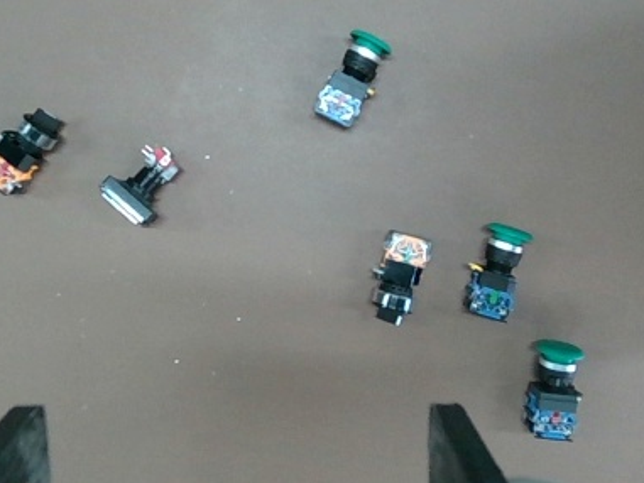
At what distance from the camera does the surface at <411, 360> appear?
58.9 cm, roughly.
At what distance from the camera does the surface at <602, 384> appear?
59.4 cm, roughly.
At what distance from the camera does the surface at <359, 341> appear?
58.7 cm, roughly.
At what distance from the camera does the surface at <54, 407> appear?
58.8 cm, roughly.
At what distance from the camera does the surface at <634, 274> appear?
58.5 cm, roughly.
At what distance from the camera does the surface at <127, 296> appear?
57.9 cm, roughly.
